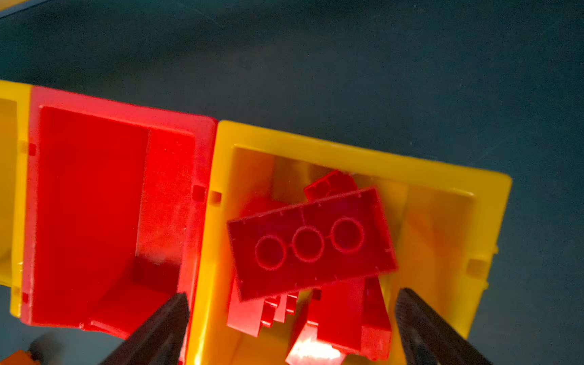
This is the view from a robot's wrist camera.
nearer the camera, pixel (x=221, y=16) or pixel (x=311, y=338): pixel (x=311, y=338)
camera range to pixel (x=199, y=272) (centimeters): 11.2
pixel (x=547, y=248) range from camera (centimeters): 15.2
est. distance pixel (x=412, y=72) to pixel (x=320, y=237) (centimeters): 12.9
pixel (x=320, y=237) range from camera (centimeters): 9.2
lens-to-pixel (x=404, y=27) distance (centimeters): 15.2
camera depth of pixel (x=412, y=72) (centimeters): 15.4
